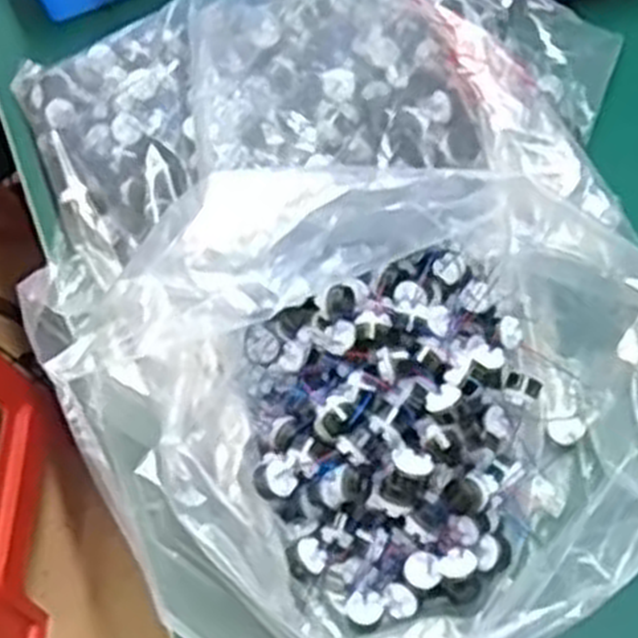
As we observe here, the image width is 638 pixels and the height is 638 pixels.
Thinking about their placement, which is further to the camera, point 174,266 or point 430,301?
point 430,301

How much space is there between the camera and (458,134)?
65.2 centimetres

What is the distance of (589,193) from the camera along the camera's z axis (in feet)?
2.115

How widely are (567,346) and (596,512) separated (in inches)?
4.75

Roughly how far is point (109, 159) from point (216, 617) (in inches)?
12.65

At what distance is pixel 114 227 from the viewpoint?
2.323ft

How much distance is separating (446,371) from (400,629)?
15.3 cm

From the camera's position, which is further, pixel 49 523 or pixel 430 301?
pixel 49 523

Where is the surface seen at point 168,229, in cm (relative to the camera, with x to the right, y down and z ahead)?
(-8.0, -4.8, 54.4)

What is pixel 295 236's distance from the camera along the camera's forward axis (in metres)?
0.528

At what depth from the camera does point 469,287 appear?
24.92 inches

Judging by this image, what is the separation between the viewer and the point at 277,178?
1.746 ft

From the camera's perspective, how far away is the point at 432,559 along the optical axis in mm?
580

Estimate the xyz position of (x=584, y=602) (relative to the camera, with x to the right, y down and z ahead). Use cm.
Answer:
(14.5, 15.5, 55.2)

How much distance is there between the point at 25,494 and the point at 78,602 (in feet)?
0.596

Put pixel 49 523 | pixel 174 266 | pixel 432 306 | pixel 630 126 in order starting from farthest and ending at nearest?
pixel 49 523
pixel 630 126
pixel 432 306
pixel 174 266

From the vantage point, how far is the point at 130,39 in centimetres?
74.9

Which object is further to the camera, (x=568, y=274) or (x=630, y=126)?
(x=630, y=126)

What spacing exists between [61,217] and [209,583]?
289 millimetres

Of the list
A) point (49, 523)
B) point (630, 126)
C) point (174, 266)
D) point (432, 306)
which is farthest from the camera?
point (49, 523)

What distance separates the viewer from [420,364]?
595 mm

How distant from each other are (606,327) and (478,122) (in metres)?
0.158

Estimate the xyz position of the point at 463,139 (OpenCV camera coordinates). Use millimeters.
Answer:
(93, -115, 651)
